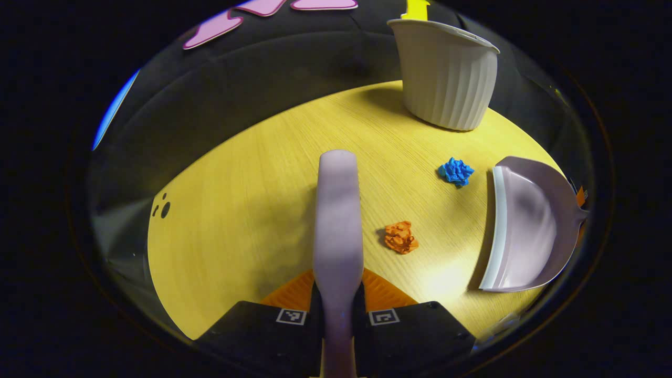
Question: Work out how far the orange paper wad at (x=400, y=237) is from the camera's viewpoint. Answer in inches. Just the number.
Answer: 6.0

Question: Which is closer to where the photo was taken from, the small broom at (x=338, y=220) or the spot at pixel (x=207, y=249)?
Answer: small broom at (x=338, y=220)

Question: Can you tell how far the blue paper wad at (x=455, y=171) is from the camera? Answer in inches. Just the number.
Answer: 7.1

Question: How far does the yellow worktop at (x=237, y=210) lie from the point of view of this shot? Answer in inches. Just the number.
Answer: 8.4

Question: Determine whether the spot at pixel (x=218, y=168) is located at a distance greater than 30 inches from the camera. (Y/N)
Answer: N.

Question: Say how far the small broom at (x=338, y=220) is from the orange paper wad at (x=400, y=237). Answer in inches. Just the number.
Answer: 2.9

